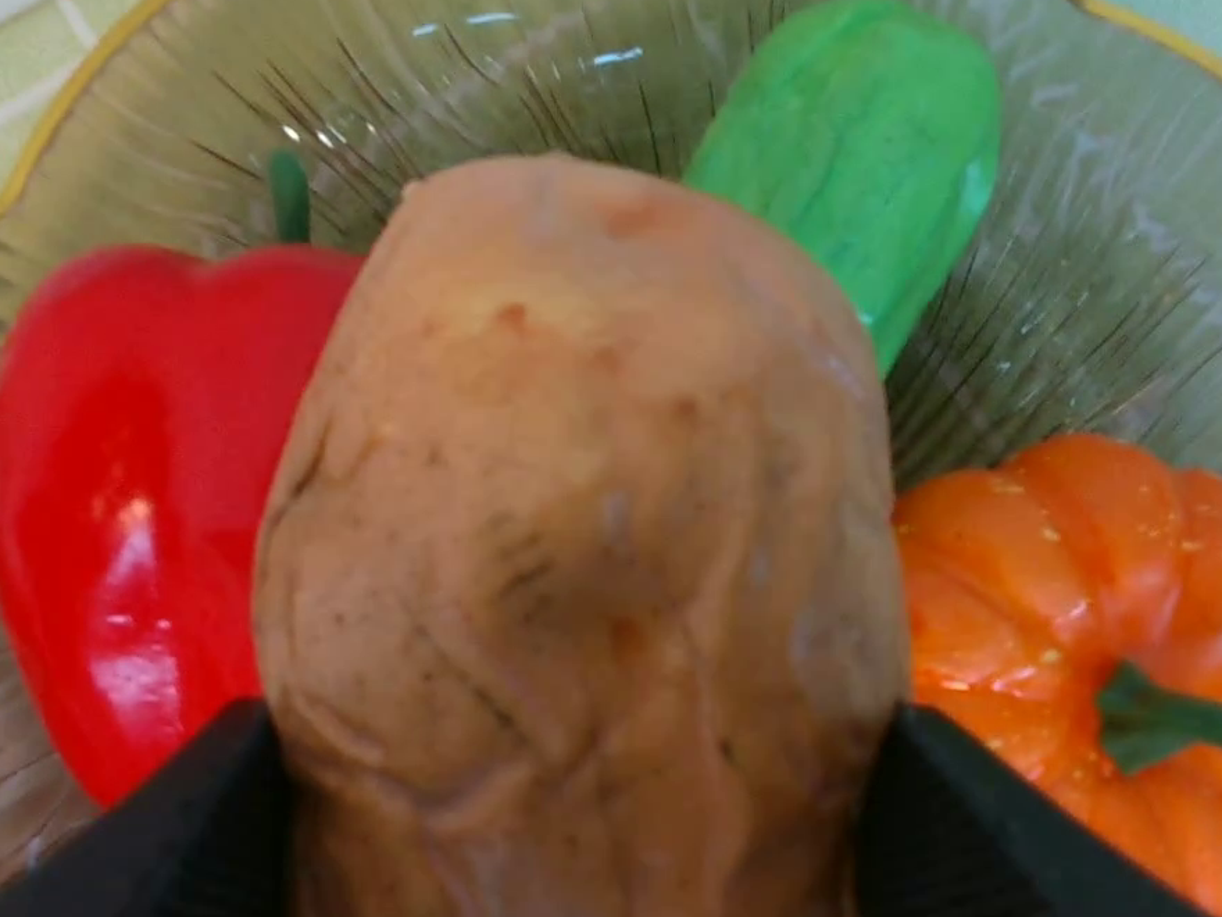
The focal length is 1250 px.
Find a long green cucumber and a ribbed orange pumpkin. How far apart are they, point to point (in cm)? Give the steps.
Long green cucumber: at (856, 150), depth ≈ 18.2 cm
Ribbed orange pumpkin: at (1132, 620), depth ≈ 17.1 cm
Offset across the image ≈ 7.5 cm
Depth offset = 18.2 - 17.1 = 1.1 cm
Total distance = sqrt(offset across the image^2 + depth offset^2) = sqrt(7.5^2 + 1.1^2) = 7.6 cm
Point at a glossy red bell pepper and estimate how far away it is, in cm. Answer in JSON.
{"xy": [121, 524], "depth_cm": 15.6}
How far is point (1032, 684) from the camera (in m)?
0.17
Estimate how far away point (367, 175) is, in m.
0.22
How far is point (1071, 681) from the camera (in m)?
0.17
